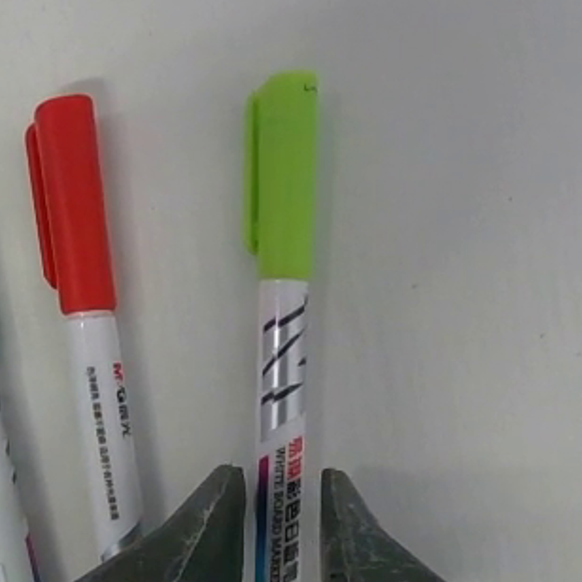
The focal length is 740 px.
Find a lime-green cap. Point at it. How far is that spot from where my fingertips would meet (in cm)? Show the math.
Where the fingertips would meet: at (319, 489), depth: about 14.9 cm
Lime-green cap: at (284, 108), depth: about 14.8 cm
Forward = object depth - fingertip depth = 14.8 - 14.9 = -0.1 cm
Right of the fingertips: about -0.7 cm
Down from the fingertips: about -7.6 cm
Total distance = sqrt(forward^2 + right^2 + down^2) = sqrt((-0.1)^2 + (-0.7)^2 + (-7.6)^2) = 7.6 cm
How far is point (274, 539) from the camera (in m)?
0.152
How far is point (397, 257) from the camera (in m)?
0.159
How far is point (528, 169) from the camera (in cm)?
16.2
